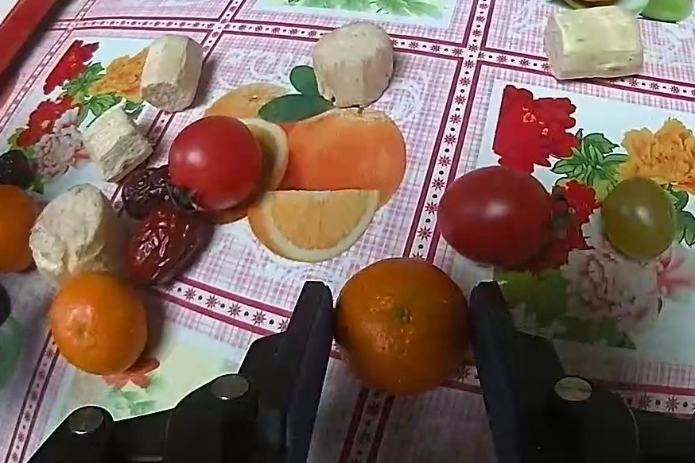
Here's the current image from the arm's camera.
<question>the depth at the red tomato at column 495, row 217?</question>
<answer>0.131 m</answer>
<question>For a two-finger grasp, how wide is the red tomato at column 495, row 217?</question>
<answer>0.033 m</answer>
